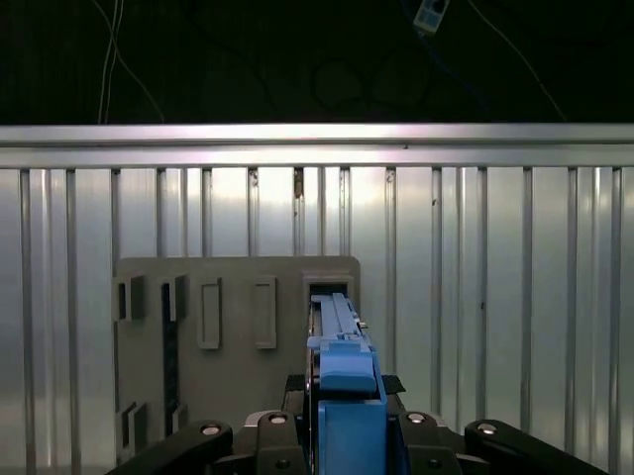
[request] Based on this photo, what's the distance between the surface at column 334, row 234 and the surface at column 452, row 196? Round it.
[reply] Measured point to point, the surface at column 334, row 234 and the surface at column 452, row 196 are 11 centimeters apart.
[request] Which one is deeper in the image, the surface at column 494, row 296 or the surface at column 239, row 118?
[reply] Between the surface at column 494, row 296 and the surface at column 239, row 118, the one that lies farther from the camera is the surface at column 239, row 118.
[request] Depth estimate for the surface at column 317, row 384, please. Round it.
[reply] The camera's distance to the surface at column 317, row 384 comes out to 14 centimeters.
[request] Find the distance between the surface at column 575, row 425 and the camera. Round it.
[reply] Seen from the camera, the surface at column 575, row 425 lies at a depth of 35 centimeters.
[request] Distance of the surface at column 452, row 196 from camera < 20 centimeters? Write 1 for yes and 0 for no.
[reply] 0
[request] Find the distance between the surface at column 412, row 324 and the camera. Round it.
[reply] Seen from the camera, the surface at column 412, row 324 lies at a depth of 34 centimeters.
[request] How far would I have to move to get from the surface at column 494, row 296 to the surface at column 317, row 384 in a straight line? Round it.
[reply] The Euclidean distance from the surface at column 494, row 296 to the surface at column 317, row 384 measures 26 centimeters.
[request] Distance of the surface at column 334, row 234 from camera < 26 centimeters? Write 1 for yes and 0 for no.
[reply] 0
